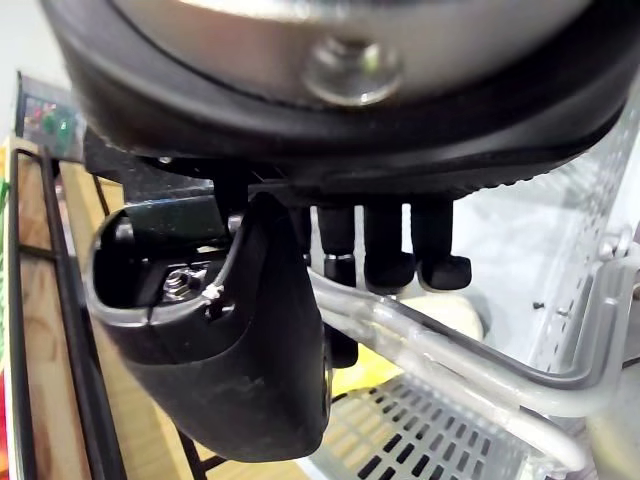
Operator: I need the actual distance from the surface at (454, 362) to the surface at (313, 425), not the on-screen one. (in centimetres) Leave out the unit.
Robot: 5.4
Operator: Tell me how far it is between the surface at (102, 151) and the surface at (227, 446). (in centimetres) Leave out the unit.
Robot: 7.5
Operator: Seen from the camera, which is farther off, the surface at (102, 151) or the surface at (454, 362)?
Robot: surface at (454, 362)
